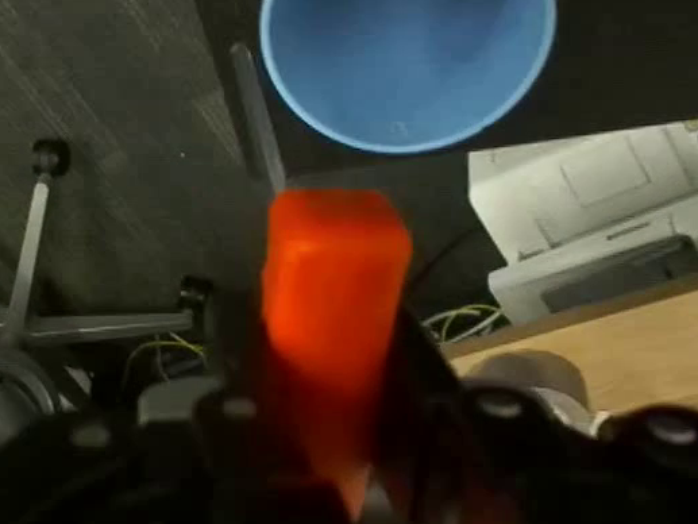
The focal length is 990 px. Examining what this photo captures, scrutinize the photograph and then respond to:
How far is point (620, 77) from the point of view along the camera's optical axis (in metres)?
0.497

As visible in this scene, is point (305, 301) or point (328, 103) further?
point (328, 103)

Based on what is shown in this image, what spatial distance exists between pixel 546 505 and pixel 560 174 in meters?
1.445

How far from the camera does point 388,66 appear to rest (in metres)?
0.380

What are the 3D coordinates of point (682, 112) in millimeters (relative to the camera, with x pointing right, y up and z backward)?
(151, 68, -509)

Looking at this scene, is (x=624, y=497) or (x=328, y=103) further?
(x=328, y=103)

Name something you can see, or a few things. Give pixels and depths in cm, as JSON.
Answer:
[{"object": "shaft", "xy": [261, 116], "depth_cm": 51.9}]

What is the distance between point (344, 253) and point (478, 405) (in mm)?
27

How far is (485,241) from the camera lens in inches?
73.46

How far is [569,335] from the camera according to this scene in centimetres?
98.6

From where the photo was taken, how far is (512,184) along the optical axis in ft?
5.040

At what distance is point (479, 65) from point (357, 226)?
0.233m

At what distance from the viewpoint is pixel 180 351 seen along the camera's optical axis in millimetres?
2090

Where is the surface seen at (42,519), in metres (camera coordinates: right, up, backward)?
(-0.031, -0.027, -0.098)

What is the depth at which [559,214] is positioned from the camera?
5.109ft

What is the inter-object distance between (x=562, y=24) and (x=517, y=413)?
0.376 m

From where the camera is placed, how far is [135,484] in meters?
0.115

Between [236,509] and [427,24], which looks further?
[427,24]
